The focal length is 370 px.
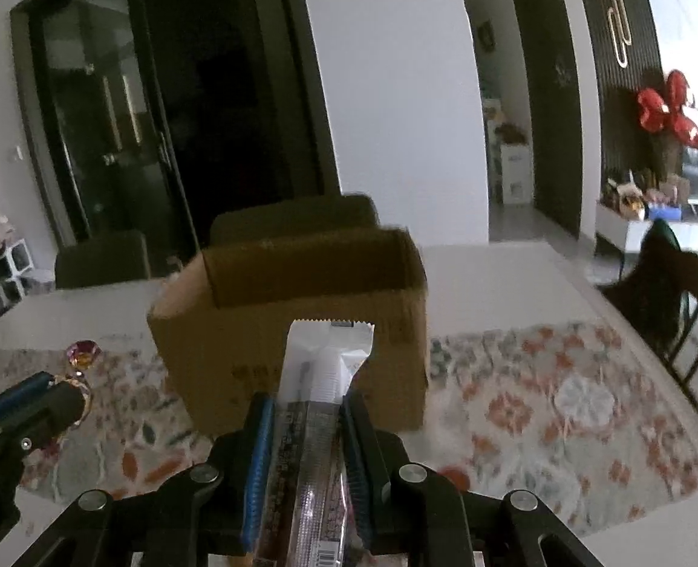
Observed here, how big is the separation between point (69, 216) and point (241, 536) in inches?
86.83

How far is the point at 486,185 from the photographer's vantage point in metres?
1.416

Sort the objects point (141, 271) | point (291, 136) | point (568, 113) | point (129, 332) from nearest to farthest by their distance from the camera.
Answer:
point (129, 332), point (141, 271), point (291, 136), point (568, 113)

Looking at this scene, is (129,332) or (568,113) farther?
(568,113)

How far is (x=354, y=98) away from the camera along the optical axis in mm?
1282

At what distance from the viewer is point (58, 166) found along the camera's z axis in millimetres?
1482

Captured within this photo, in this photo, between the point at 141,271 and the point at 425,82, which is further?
the point at 425,82

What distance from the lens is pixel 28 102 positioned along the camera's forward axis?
124.5cm

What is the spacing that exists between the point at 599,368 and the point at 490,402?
15.2cm

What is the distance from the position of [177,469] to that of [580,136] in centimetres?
298.2

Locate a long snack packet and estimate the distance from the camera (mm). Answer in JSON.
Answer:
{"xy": [319, 430], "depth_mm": 106}

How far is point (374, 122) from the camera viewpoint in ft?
4.342

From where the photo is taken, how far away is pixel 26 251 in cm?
158.0

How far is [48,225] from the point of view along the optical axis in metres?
1.542

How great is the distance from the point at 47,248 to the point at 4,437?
2.217 metres

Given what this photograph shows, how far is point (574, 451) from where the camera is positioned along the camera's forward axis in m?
0.269

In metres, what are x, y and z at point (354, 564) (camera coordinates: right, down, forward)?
(0.010, 0.202, 0.213)

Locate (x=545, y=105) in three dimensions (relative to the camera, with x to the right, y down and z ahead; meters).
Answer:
(1.746, -1.546, 2.654)
